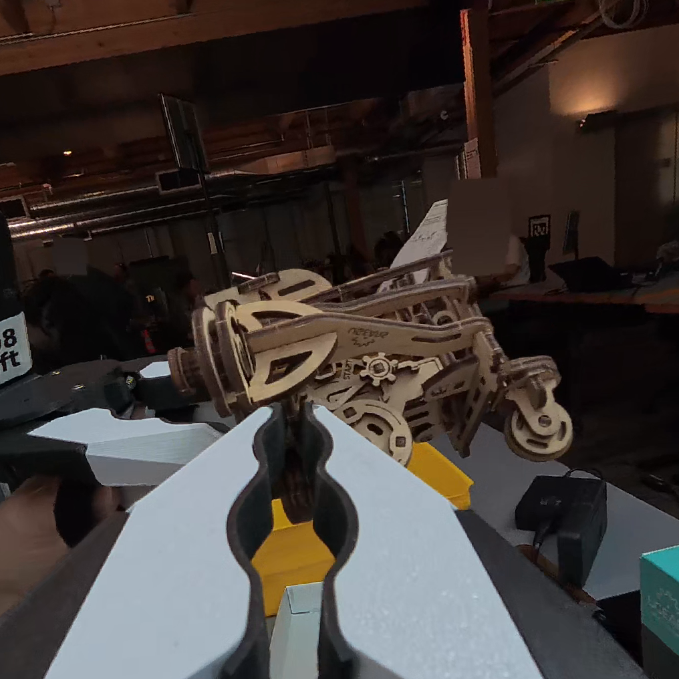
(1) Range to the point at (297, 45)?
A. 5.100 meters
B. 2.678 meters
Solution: A
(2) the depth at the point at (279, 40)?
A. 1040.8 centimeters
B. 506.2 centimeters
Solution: B
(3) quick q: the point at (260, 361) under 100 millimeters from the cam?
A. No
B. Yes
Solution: A
